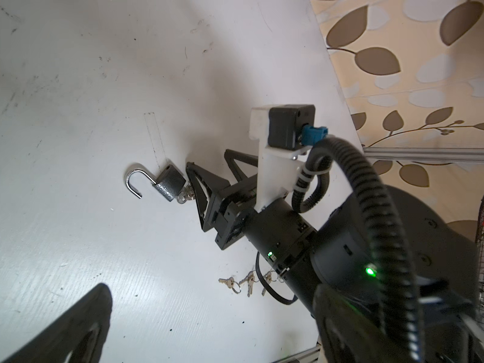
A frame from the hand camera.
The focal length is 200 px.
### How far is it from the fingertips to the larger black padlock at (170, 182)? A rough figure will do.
approximately 0.16 m

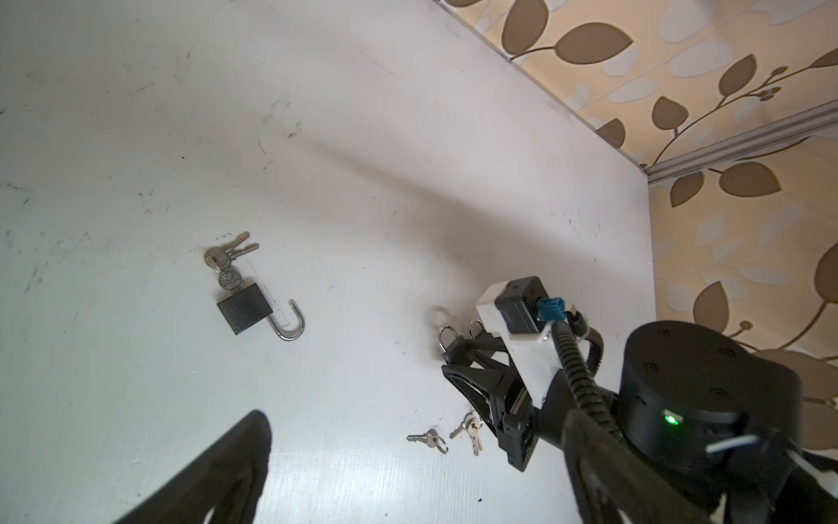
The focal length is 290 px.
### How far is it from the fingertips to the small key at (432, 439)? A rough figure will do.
approximately 0.27 m

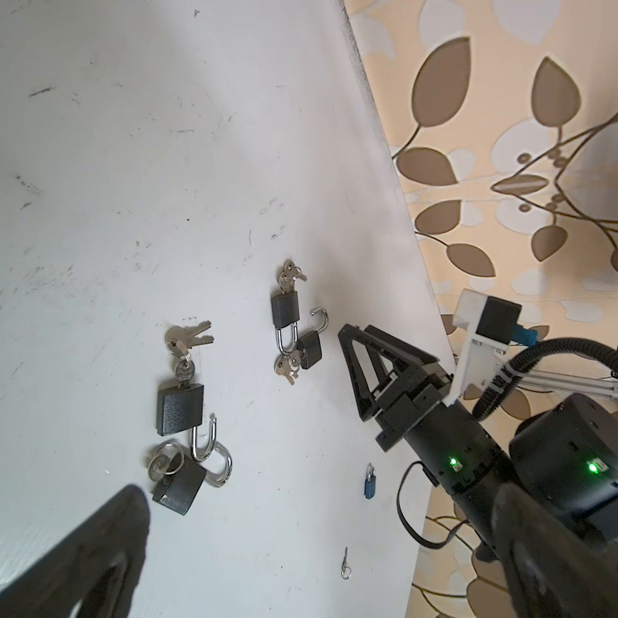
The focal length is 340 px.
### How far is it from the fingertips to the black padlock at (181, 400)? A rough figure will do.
approximately 0.18 m

